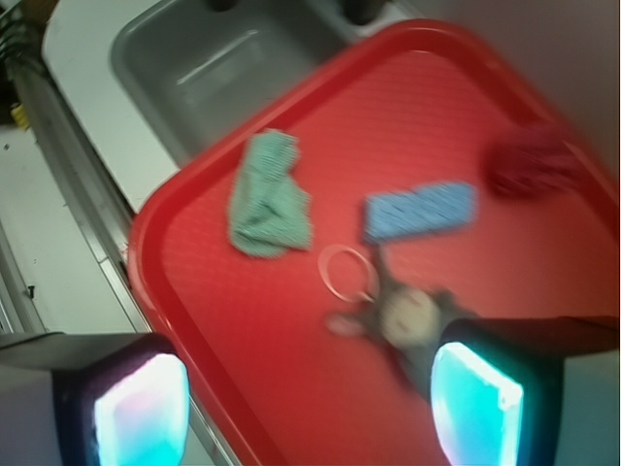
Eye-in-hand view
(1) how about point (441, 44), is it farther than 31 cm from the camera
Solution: no
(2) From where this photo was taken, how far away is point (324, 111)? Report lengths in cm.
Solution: 24.4
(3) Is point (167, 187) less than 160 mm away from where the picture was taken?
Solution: no
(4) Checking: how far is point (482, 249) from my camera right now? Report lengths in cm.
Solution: 21.5
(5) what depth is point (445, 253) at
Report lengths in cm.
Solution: 21.5
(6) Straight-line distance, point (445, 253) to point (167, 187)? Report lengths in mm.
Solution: 200
